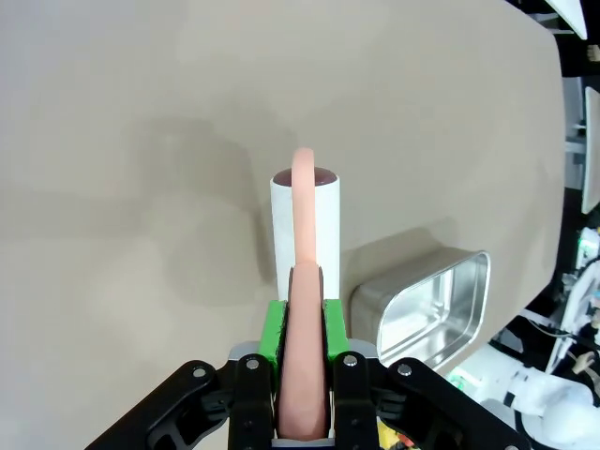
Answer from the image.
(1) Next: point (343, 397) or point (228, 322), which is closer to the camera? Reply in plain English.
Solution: In this photo, of point (343, 397) and point (228, 322), the one closer to the camera is point (343, 397).
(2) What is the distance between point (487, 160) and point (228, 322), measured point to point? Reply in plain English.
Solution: Measured in 3D, the distance from point (487, 160) to point (228, 322) is 15.3 inches.
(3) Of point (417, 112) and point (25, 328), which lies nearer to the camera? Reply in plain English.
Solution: Of point (417, 112) and point (25, 328), the shallower in depth is point (25, 328).
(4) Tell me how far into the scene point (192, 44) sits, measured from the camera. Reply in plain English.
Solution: Measured from the camera, point (192, 44) is 8.2 inches away.
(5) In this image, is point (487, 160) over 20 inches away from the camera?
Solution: No
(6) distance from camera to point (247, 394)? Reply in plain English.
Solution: Measured from the camera, point (247, 394) is 3.6 inches away.
